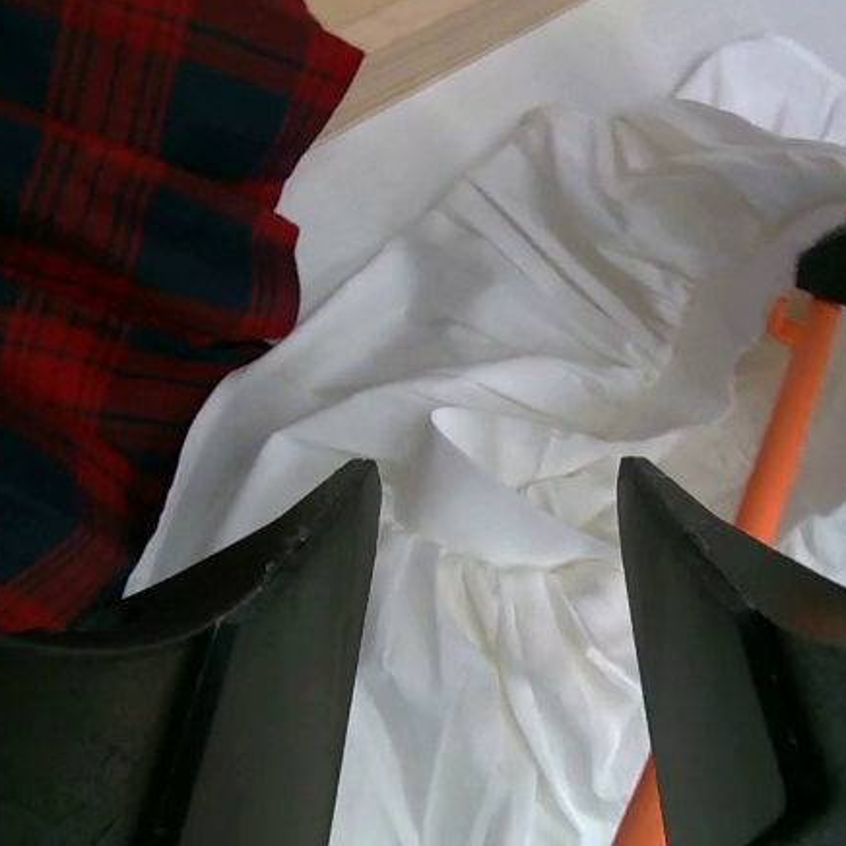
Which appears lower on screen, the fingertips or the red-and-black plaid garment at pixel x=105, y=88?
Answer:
The fingertips
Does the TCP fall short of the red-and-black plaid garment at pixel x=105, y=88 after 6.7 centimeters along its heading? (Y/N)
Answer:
Y
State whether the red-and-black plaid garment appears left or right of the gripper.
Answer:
Left
